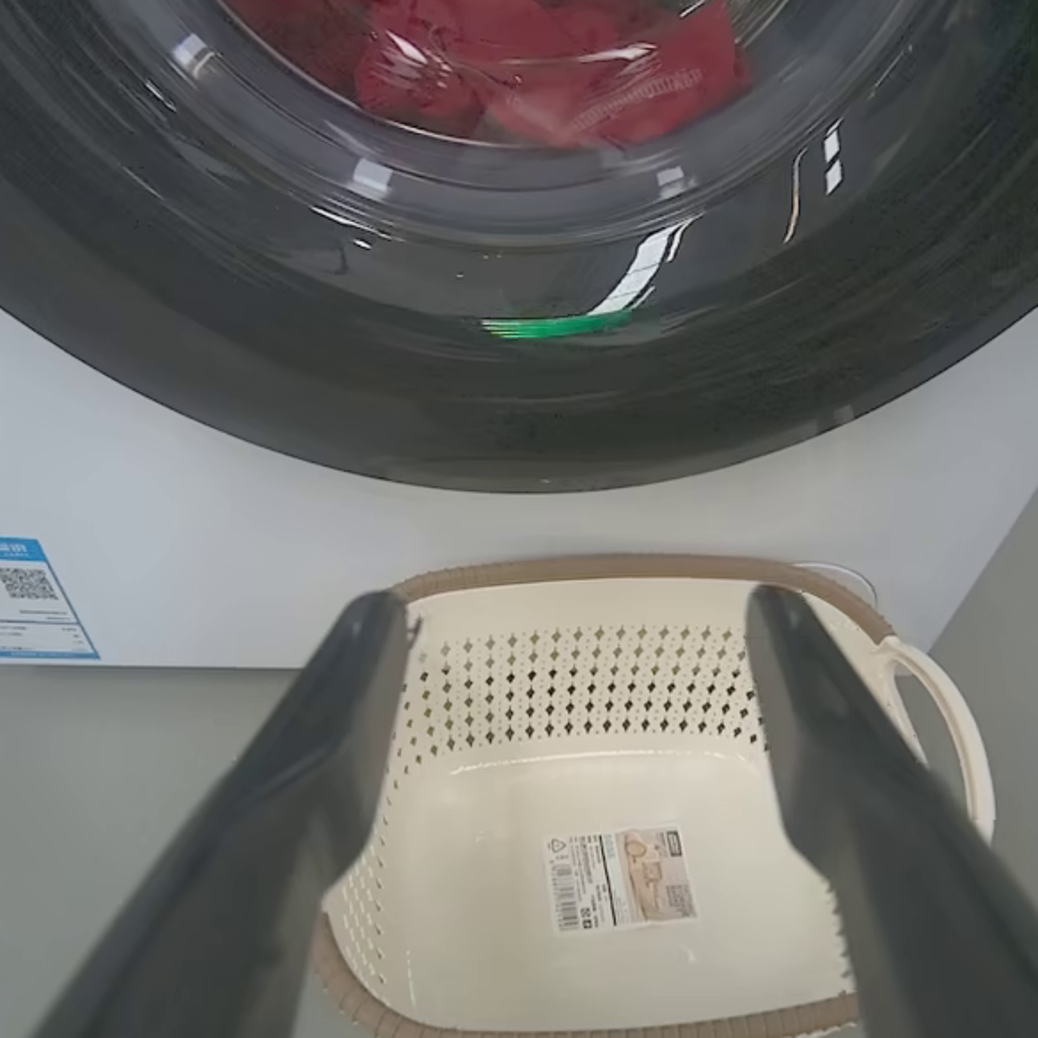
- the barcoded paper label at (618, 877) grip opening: 5.1 cm
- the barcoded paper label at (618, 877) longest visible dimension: 8.0 cm
